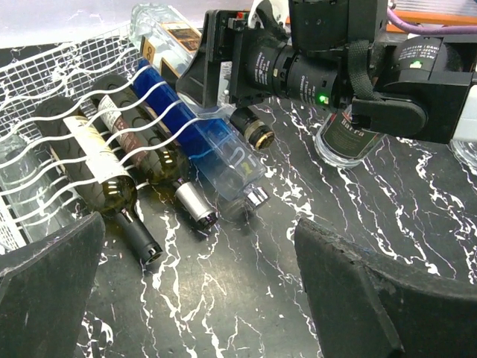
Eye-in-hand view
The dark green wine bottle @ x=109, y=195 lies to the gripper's left.
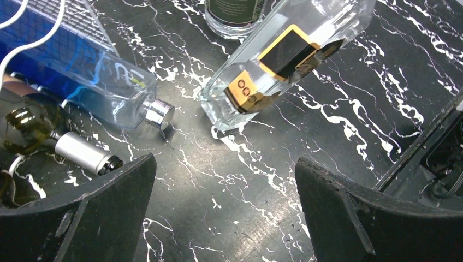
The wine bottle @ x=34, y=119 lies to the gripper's left.
